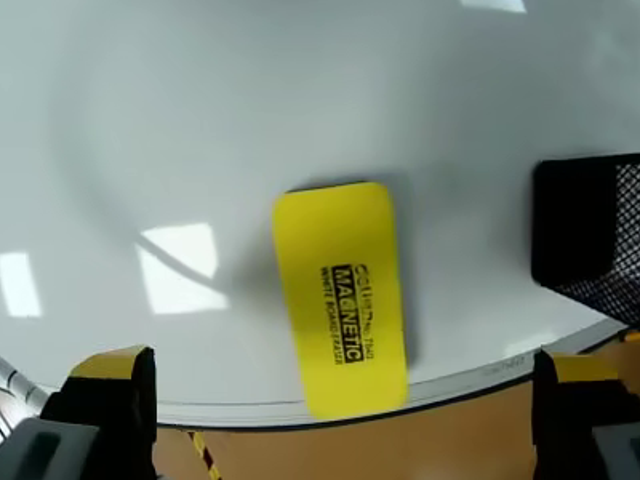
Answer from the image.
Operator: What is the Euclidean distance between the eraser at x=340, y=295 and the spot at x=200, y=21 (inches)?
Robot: 6.1
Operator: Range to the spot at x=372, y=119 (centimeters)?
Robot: 15.3
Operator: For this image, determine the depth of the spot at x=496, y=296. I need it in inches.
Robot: 6.6
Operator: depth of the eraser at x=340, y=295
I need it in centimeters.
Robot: 13.9
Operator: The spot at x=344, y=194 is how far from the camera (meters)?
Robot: 0.134
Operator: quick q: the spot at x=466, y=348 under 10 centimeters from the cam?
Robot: No.
